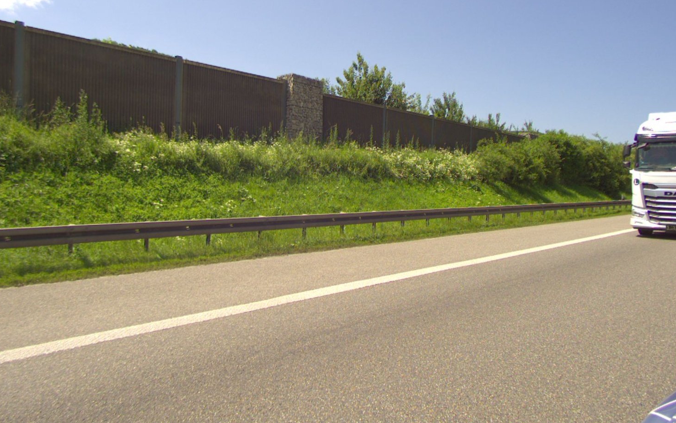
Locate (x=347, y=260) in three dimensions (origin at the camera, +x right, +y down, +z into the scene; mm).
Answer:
(173, 921, 9095)

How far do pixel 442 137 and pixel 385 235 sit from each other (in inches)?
715

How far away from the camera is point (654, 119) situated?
49.5 ft

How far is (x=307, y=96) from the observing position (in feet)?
65.5

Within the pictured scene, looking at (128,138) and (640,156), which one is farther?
(640,156)

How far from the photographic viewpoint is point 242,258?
9021 mm

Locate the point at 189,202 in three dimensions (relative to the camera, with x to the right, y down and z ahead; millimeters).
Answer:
(-4161, -233, 12448)

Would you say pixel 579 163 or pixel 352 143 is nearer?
pixel 352 143

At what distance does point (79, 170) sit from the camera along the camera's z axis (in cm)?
1116

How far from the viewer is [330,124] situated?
71.2 ft

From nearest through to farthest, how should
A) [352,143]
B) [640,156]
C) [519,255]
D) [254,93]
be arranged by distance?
[519,255] → [640,156] → [254,93] → [352,143]

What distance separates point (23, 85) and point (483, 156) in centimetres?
2178

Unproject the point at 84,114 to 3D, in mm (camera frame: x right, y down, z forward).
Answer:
(-7052, -2580, 12042)

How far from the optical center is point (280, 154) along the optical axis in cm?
1650

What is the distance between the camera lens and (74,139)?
38.1ft

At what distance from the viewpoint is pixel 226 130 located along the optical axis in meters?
17.4

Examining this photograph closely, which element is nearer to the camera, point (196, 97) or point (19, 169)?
point (19, 169)

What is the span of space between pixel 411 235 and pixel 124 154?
838cm

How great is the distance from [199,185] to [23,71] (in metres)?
5.96

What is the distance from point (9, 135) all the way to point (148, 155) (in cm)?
341

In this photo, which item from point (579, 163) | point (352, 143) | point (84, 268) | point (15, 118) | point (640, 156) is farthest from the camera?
point (579, 163)

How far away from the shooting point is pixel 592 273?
8189 millimetres

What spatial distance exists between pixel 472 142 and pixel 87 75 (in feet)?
82.9
